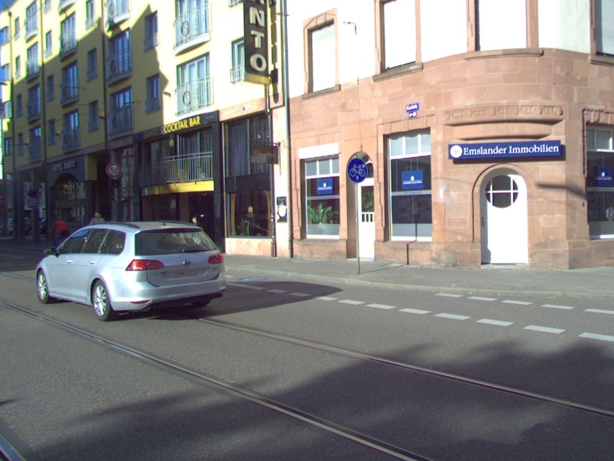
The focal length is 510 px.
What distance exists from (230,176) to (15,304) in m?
10.6

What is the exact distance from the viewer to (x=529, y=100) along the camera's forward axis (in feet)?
37.0

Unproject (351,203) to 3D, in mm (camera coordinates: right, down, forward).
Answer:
(1326, -777, 14935)

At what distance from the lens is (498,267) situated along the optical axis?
39.0 feet

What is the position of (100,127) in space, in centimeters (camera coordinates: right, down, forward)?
(-1079, -528, 2811)

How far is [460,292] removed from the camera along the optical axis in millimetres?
9507

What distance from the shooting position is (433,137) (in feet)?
40.8

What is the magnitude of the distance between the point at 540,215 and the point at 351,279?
484 centimetres

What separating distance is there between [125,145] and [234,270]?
68.8 ft

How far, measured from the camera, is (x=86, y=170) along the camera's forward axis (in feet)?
98.8

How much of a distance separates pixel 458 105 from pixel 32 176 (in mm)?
34902

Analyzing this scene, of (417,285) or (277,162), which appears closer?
(417,285)

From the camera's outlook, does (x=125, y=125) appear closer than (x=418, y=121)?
No

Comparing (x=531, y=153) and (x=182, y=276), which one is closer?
(x=182, y=276)

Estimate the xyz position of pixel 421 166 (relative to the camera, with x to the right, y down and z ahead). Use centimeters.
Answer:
(351, -189, 1514)

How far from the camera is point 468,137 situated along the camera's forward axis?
11.9 metres

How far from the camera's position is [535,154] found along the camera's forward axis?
1139 cm

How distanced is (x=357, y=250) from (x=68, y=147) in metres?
22.7

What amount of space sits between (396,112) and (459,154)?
7.39 ft

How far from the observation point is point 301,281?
11.8m

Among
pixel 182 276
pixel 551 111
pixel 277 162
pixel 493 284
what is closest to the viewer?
pixel 182 276

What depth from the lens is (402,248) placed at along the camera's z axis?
1323cm

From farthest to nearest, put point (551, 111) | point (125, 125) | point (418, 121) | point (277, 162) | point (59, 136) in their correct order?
point (59, 136)
point (125, 125)
point (277, 162)
point (418, 121)
point (551, 111)
